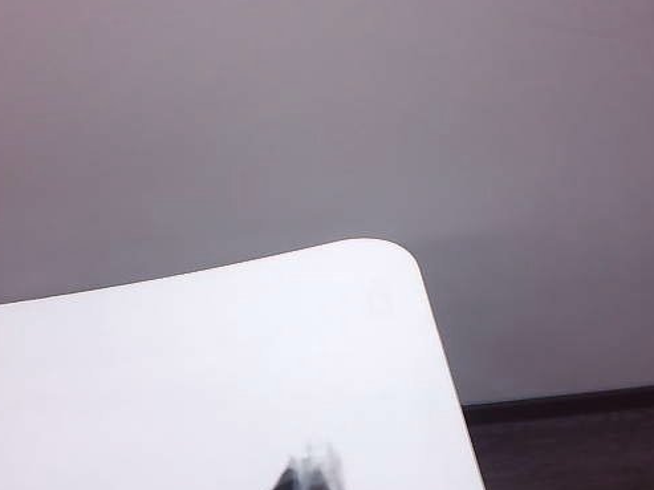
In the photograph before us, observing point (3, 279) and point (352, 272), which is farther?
point (3, 279)

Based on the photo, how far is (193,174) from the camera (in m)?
0.805

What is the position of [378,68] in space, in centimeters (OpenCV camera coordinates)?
(6.2, -21.2, 72.6)

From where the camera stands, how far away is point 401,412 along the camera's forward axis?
13.69 inches

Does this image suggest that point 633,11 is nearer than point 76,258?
Yes

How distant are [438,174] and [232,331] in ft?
1.538

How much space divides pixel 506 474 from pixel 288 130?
706mm

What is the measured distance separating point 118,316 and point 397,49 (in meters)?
0.451

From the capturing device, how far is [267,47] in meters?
0.709

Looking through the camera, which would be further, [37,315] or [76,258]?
[76,258]

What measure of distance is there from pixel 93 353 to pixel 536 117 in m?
0.597

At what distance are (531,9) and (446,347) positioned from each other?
1.755 feet

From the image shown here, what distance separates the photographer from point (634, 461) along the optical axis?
3.354 feet

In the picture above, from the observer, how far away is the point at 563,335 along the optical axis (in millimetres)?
983

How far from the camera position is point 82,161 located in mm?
791

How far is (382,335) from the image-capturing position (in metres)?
0.402

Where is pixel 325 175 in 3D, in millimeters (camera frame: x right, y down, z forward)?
(-2, -93, 809)

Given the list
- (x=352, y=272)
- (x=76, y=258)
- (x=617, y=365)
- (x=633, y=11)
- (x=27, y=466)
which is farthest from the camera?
(x=617, y=365)

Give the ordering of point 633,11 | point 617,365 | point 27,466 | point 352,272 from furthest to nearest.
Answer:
point 617,365 → point 633,11 → point 352,272 → point 27,466

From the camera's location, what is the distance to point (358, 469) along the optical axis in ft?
1.057

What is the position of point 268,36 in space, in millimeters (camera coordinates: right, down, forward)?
(-67, -240, 703)

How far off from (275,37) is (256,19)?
2.8 centimetres

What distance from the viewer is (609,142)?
0.788 meters
